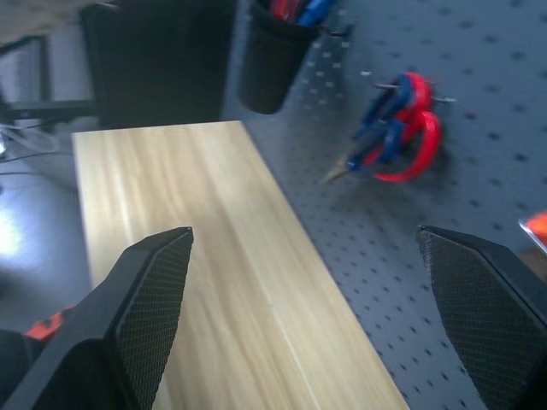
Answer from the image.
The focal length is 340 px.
The estimated depth of the spot at [264, 381] from the camera is 346 millimetres.
Between the spot at [111, 146] and the spot at [519, 261], the object deeper in the scene is the spot at [111, 146].
The distance of the spot at [264, 381] from the spot at [310, 381] is about 50 millimetres.
